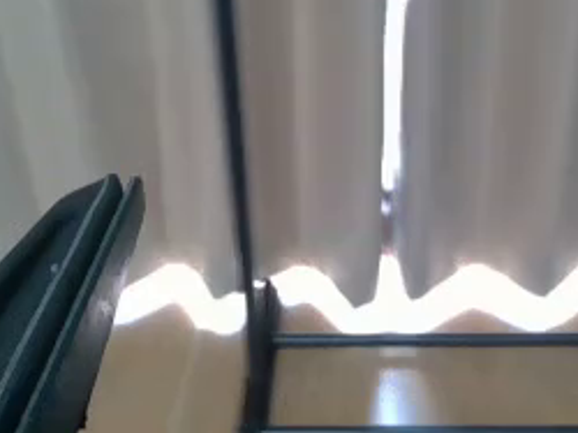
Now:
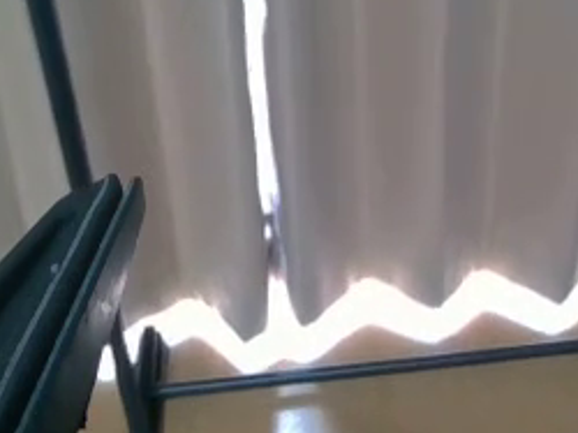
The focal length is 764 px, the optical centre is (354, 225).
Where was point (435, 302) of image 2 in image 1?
[542, 291]
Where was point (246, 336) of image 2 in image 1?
[355, 304]
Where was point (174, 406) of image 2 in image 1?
[288, 354]
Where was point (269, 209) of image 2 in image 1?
[389, 186]
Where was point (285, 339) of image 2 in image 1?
[392, 310]
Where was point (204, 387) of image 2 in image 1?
[317, 341]
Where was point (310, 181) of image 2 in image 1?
[432, 157]
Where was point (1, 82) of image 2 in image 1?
[163, 44]
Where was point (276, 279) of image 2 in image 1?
[389, 253]
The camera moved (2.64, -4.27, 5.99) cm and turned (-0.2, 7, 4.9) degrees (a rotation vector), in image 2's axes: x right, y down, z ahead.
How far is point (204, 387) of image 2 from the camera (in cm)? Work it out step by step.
In image 1: (317, 341)
Lens distortion: small
Corrected for the turn = (317, 341) rotated by (0.2, -7, -4.9) degrees = (233, 347)
Parallax in y = 347 - 387 = -40 px
Pixels from centre = 347 - 225 = 122 px
Depth = (focal length × move down - pixels from centre × move ahead) / parallax = (764 × (-4.27) - 122 × 5.99) / (-40) = (-3262.28 - 730.78) / (-40) = -3993.06 / (-40) = 99.8 cm
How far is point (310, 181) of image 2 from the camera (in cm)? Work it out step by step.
In image 1: (432, 157)
Lens distortion: small
Corrected for the turn = (432, 157) rotated by (0.2, -7, -4.9) degrees = (332, 152)
Parallax in y = 152 - 181 = -29 px
Pixels from centre = 152 - 225 = -73 px
Depth = (focal length × move down - pixels from centre × move ahead) / parallax = (764 × (-4.27) - (-73) × 5.99) / (-29) = (-3262.28 - (-437.27)) / (-29) = -2825.01 / (-29) = 97.4 cm
